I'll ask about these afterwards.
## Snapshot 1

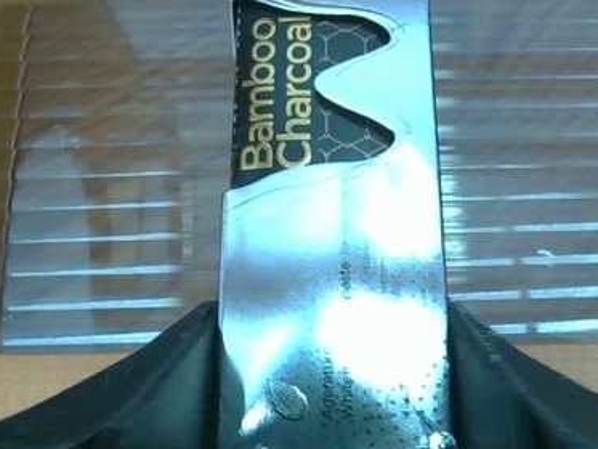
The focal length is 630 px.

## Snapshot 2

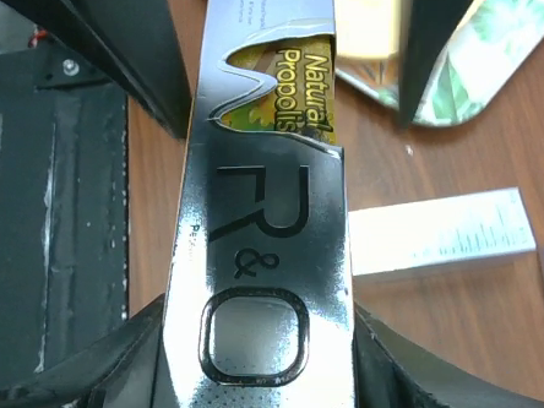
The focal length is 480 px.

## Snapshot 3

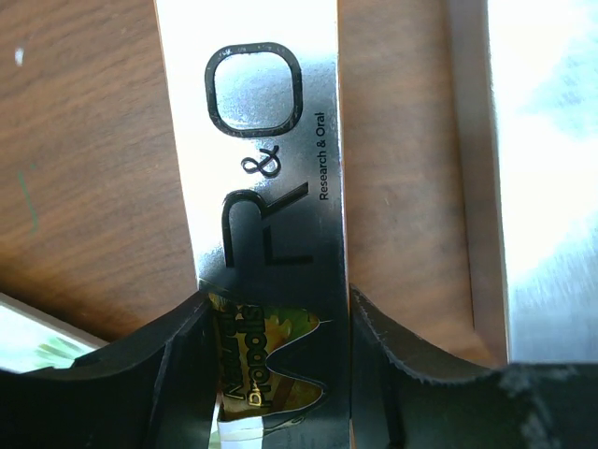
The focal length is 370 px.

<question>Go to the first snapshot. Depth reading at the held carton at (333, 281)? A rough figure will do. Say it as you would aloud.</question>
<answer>One hundred thirty millimetres.</answer>
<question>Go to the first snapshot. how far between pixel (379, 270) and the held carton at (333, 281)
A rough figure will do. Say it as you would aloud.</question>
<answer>Ten millimetres.</answer>
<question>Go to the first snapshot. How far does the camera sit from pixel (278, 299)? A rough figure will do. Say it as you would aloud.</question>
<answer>One hundred twenty-nine millimetres.</answer>
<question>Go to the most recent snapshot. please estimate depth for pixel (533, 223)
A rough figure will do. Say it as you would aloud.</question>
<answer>One hundred twenty-eight millimetres.</answer>
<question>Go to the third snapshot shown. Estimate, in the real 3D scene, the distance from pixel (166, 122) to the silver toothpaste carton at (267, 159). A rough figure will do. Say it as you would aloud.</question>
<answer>Eighty-four millimetres.</answer>
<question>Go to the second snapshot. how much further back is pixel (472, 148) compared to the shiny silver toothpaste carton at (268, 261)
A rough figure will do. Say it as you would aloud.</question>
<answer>Two hundred sixty-five millimetres.</answer>
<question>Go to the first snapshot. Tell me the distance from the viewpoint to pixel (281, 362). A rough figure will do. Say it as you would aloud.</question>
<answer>One hundred twenty-five millimetres.</answer>
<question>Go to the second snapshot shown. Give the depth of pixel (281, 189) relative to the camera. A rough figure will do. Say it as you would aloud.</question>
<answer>One hundred twenty-nine millimetres.</answer>
